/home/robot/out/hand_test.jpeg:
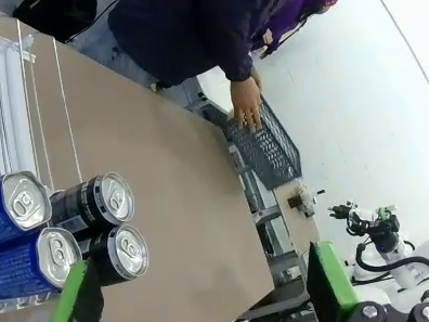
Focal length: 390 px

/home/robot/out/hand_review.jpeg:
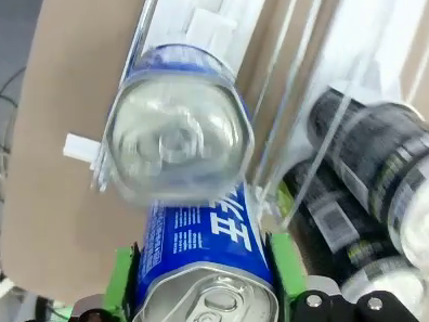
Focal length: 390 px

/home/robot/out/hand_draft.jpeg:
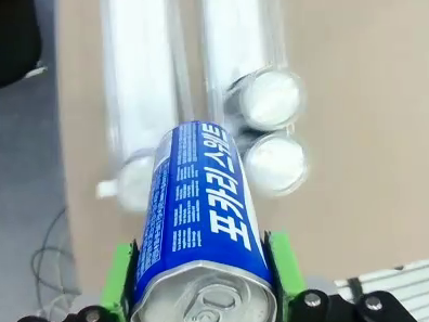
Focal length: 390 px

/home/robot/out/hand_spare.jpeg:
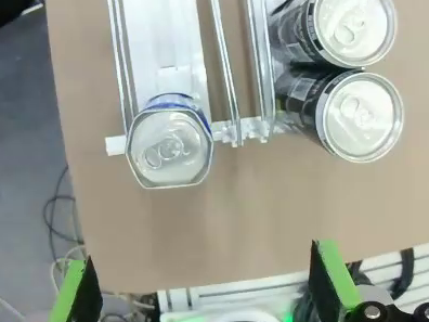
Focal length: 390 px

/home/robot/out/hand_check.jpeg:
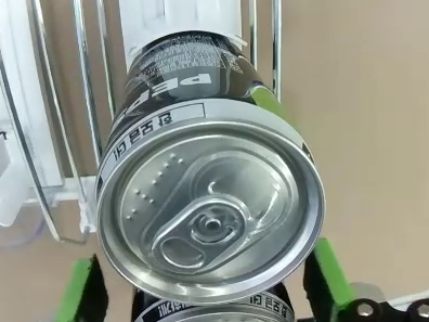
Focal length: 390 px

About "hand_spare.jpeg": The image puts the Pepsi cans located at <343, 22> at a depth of 0.21 m.
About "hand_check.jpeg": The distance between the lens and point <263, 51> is 0.22 m.
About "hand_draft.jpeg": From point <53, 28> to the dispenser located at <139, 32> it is 1.04 m.
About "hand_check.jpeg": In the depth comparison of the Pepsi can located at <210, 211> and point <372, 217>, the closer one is the Pepsi can located at <210, 211>.
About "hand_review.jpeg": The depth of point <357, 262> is 0.17 m.
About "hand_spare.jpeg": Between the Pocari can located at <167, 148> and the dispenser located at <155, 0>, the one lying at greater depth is the dispenser.
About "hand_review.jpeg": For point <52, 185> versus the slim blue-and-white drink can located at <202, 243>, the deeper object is point <52, 185>.
